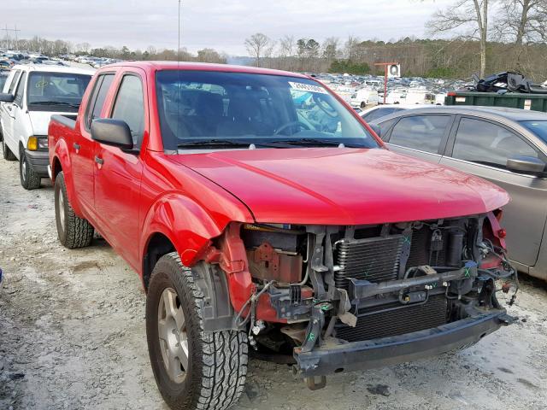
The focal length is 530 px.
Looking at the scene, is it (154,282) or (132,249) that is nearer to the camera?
(154,282)

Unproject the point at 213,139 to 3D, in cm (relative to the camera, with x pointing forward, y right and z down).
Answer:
(350, -40, -43)

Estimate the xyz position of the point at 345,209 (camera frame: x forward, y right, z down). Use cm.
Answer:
(243, 33, 2)

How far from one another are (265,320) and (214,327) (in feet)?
0.79

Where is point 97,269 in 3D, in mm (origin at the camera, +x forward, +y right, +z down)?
(5160, -1706, 624)

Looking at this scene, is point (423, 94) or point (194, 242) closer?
point (194, 242)

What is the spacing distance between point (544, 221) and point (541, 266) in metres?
0.40

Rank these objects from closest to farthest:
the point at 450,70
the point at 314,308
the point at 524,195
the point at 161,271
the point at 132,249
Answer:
the point at 314,308 < the point at 161,271 < the point at 132,249 < the point at 524,195 < the point at 450,70

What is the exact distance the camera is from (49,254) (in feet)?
18.2

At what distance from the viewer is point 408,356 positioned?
262cm

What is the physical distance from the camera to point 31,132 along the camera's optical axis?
8141mm

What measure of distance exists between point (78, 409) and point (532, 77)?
90.6ft

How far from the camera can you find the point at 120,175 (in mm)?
3732

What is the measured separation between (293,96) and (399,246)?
6.06ft

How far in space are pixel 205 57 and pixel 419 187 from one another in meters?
2.36

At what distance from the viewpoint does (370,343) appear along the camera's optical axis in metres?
2.54

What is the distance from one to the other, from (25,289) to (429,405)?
3462 mm

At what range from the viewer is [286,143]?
3.69 metres

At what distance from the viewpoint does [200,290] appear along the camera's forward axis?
102 inches

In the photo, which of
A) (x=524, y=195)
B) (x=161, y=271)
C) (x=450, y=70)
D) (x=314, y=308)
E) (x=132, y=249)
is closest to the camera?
(x=314, y=308)

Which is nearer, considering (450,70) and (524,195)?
(524,195)

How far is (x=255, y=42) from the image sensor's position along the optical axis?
5.32 metres

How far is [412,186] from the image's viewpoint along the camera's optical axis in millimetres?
2791
